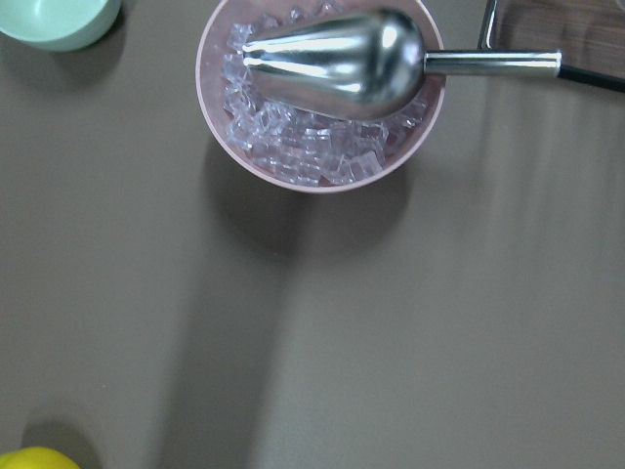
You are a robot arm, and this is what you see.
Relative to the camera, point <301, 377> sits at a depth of 0.423 m.
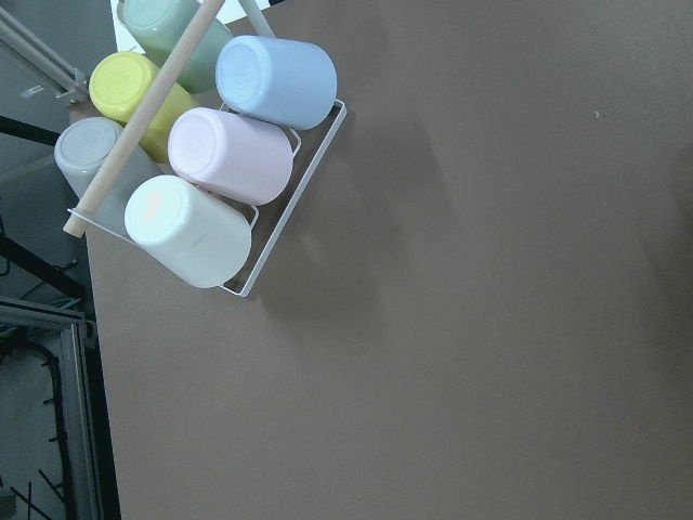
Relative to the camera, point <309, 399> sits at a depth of 0.474 m.
